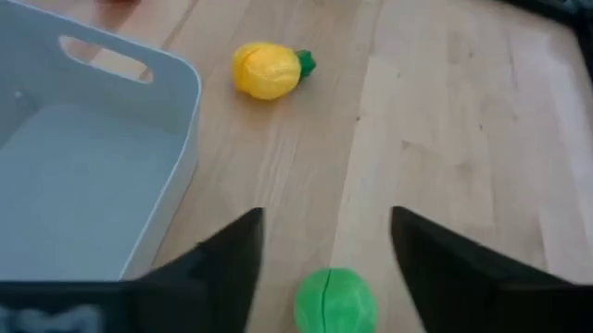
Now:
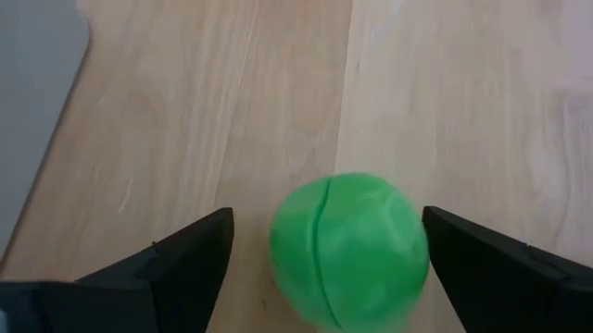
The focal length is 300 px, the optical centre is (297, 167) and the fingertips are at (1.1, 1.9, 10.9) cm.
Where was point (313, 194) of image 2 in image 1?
[321, 279]
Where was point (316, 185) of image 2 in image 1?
[322, 274]
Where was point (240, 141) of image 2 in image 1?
[276, 237]
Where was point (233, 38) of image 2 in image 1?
[277, 172]
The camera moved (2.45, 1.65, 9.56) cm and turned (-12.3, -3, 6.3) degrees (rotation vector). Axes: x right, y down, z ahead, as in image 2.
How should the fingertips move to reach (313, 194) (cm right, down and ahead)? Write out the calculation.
In image 1: (321, 279)
Lens distortion: small
With the camera's turn undone = (321, 279) rotated by (12.3, 3, -6.3) degrees = (343, 207)
Disparity in x = 343 − 313 = 30 px
Pixels from centre = 343 − 297 = 46 px
Depth = (focal length × move right − pixels from centre × move ahead) ÷ disparity = (300 × 2.45 − 46 × 9.56) ÷ 30 = (735 − 439.76) ÷ 30 = 295.24 ÷ 30 = 9.8 cm
Right of the camera = (x − centre x) × depth ÷ focal length = (313 − 297) × 9.8 ÷ 300 = 0.5 cm
Down from the camera = (y − centre y) × depth ÷ focal length = (194 − 167) × 9.8 ÷ 300 = 0.9 cm
From the fingertips = (right, down, depth) − fingertips = (0.5, 0.9, 9.8) − (1.1, 1.9, 10.9) = (-0.6, -1.0, -1.1) cm
Is that point where the fingertips would close? maybe
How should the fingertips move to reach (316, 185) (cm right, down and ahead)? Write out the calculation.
In image 1: (322, 274)
Lens distortion: small
With the camera's turn undone = (322, 274) rotated by (12.3, 3, -6.3) degrees = (344, 202)
Disparity in x = 344 − 316 = 28 px
Pixels from centre = 344 − 297 = 47 px
Depth = (focal length × move right − pixels from centre × move ahead) ÷ disparity = (300 × 2.45 − 47 × 9.56) ÷ 28 = (735 − 449.32) ÷ 28 = 285.68 ÷ 28 = 10.2 cm
Right of the camera = (x − centre x) × depth ÷ focal length = (316 − 297) × 10.2 ÷ 300 = 0.6 cm
Down from the camera = (y − centre y) × depth ÷ focal length = (185 − 167) × 10.2 ÷ 300 = 0.6 cm
From the fingertips = (right, down, depth) − fingertips = (0.6, 0.6, 10.2) − (1.1, 1.9, 10.9) = (-0.5, -1.3, -0.7) cm
Is that point where the fingertips would close? maybe
